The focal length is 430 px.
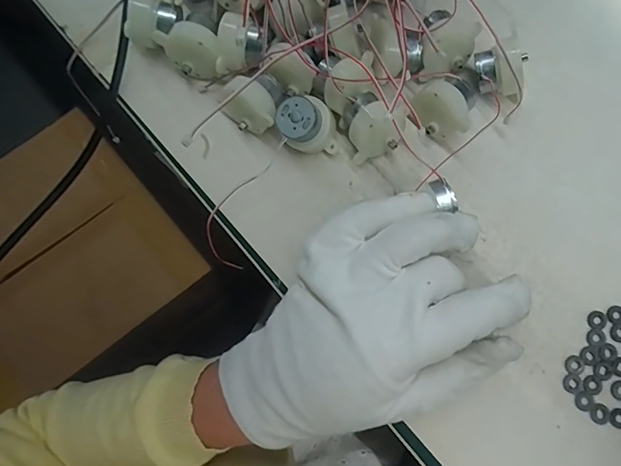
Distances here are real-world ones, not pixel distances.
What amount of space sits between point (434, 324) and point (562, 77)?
0.613ft

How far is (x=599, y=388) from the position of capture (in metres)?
0.217

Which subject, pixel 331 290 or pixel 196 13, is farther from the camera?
pixel 196 13

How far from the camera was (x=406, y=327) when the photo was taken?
0.616 ft

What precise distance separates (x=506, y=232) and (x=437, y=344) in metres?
0.095

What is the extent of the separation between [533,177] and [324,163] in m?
0.130

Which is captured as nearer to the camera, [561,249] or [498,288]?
[498,288]

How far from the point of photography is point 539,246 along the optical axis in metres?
0.237

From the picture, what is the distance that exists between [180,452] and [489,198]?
9.38 inches

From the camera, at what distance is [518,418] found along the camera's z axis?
222 millimetres

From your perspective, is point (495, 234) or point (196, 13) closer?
point (495, 234)

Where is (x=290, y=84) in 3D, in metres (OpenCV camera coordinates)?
(-0.011, -0.088, 0.258)

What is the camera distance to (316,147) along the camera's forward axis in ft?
0.846

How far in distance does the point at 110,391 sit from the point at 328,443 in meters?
0.191

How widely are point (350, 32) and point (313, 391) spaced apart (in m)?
0.205

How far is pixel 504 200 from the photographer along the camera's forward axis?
24.6 cm

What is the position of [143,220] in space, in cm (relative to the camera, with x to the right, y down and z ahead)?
(-20.4, -1.5, 57.2)

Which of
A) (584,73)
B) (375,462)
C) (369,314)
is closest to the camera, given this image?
(369,314)

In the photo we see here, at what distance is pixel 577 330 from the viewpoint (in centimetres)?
22.5

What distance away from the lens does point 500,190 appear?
248mm

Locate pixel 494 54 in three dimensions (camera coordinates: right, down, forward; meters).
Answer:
(0.107, -0.104, 0.234)

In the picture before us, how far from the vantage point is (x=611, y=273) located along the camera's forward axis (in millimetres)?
227

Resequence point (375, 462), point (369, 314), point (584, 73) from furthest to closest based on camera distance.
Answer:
point (375, 462), point (584, 73), point (369, 314)
